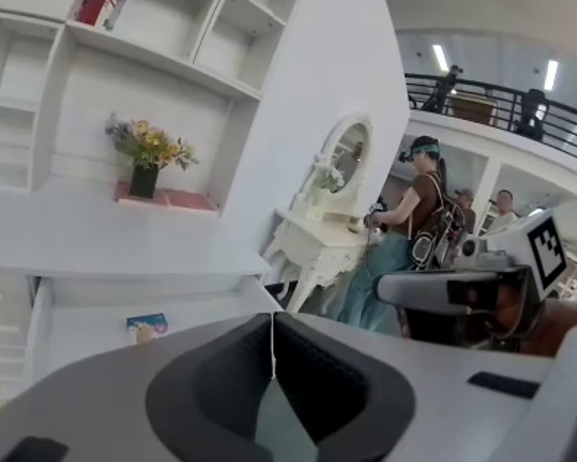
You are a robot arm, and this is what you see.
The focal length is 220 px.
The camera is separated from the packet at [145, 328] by 40.6 centimeters.
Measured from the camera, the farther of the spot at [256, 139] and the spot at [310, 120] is the spot at [310, 120].
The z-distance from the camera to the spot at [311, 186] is 144.5 centimeters.
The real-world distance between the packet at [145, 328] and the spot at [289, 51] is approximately 129.3 centimeters.
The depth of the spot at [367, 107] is 154.1 centimeters.
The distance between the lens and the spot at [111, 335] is 36.2 centimeters.
